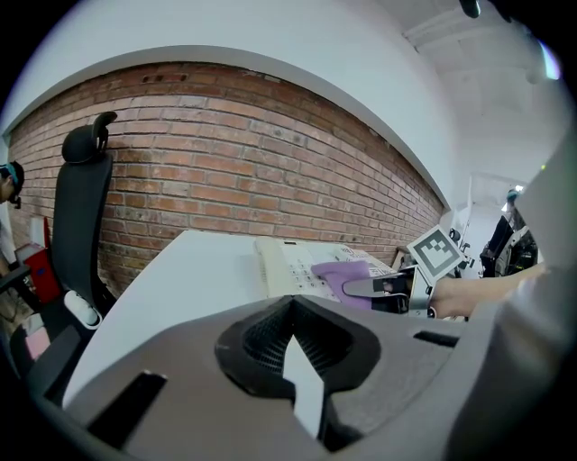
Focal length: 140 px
Of the cloth at (347, 276) and the phone at (297, 266), which sits deeper in the scene?
Answer: Probably the phone.
how far past the surface at (204, 167) is the surface at (279, 150), depth-wise
Answer: Roughly 7.4 centimeters farther from the camera.
Work out how far the surface at (280, 176) is from the camera's viewpoint.
Answer: Close to 55.0 centimeters.
Between the phone at (297, 266) and the cloth at (347, 276), what's the distance?
Answer: About 12.2 centimeters, straight-line.
Looking at this photo, what's the depth of the surface at (176, 196)?
Answer: Looks like 43.0 centimeters.
What's the camera's distance to the surface at (218, 218)?
Answer: Depth: 51.4 centimeters.
